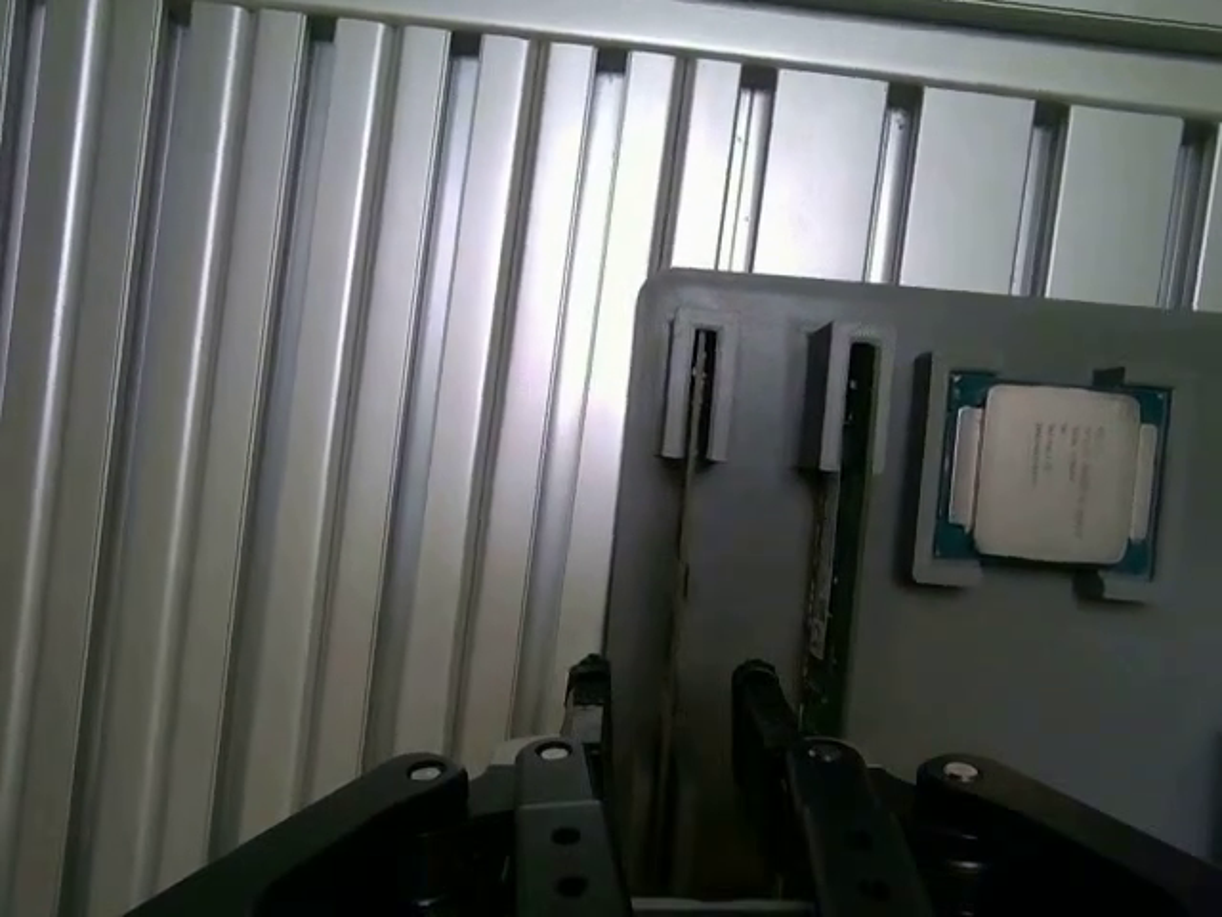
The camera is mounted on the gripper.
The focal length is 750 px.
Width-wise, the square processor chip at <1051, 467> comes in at 0.052 m.
